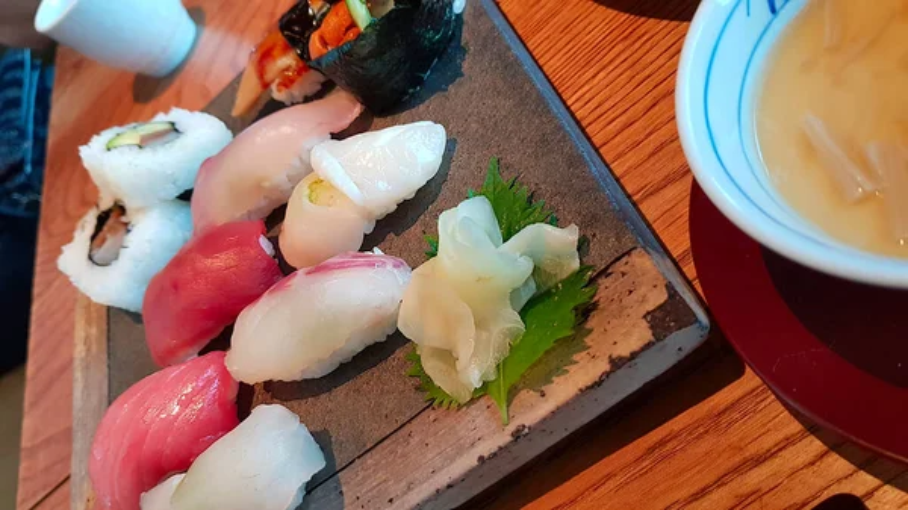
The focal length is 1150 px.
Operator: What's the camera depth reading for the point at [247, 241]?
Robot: about 366mm
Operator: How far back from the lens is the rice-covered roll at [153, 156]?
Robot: about 416mm
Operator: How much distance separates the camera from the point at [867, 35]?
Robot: about 254mm
